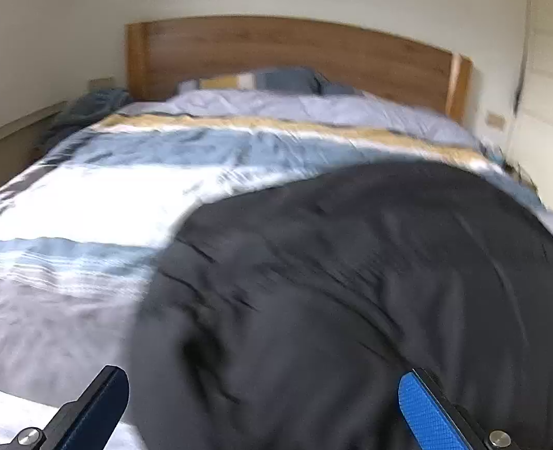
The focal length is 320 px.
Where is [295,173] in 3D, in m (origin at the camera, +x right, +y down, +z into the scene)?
(0.042, -0.116, 0.707)

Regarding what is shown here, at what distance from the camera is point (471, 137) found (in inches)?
52.30

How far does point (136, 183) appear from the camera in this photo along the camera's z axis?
1.989ft

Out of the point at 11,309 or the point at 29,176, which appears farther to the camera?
the point at 29,176

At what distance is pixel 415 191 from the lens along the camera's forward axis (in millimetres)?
262

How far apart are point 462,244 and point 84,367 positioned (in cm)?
33.5

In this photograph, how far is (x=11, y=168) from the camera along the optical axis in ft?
3.749

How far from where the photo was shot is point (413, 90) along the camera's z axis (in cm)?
155.0

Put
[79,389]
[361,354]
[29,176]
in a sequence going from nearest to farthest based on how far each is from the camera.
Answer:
[361,354] → [79,389] → [29,176]

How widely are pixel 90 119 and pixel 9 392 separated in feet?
4.582

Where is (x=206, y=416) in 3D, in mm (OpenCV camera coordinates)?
(-33, 90, 130)

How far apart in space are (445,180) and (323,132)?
0.892 m

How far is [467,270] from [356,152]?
80.7cm

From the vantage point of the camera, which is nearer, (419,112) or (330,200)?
(330,200)

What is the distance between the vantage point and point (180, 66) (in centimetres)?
145.9

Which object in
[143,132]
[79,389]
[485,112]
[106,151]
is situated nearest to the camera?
[79,389]

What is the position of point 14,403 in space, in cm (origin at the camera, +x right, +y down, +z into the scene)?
(-23.9, 15.0, 18.0)

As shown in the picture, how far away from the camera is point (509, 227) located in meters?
0.217

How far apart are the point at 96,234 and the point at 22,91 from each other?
1.374 m

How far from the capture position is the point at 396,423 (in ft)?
0.401

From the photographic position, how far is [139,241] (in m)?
0.427

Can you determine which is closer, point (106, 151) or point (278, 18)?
point (106, 151)

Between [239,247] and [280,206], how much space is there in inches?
2.41
